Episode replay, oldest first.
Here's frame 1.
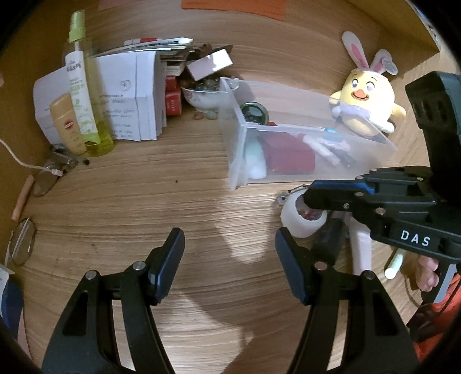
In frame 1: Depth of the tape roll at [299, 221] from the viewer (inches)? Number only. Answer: 5.2
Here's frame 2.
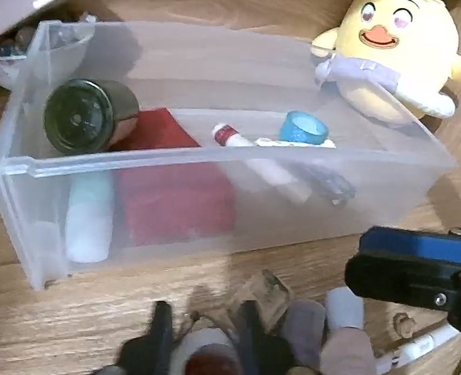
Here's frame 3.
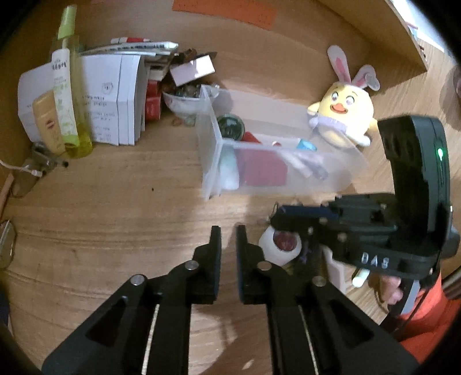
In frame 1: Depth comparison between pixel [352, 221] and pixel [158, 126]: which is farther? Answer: pixel [158, 126]
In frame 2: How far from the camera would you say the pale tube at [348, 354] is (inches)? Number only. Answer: 5.2
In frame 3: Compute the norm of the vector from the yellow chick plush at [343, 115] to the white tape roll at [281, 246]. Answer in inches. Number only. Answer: 14.1
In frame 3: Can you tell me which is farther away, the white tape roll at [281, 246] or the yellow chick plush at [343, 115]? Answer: yellow chick plush
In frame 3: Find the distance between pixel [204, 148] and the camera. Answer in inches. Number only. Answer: 8.2
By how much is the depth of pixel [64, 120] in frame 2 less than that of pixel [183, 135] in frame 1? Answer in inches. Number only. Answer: 3.9
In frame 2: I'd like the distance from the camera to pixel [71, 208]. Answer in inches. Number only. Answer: 4.4
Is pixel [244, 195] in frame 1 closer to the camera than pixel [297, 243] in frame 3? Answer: no
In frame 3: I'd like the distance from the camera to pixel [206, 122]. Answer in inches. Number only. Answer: 7.8
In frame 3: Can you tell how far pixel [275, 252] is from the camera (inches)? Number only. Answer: 5.9
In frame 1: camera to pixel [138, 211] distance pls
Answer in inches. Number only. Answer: 6.2
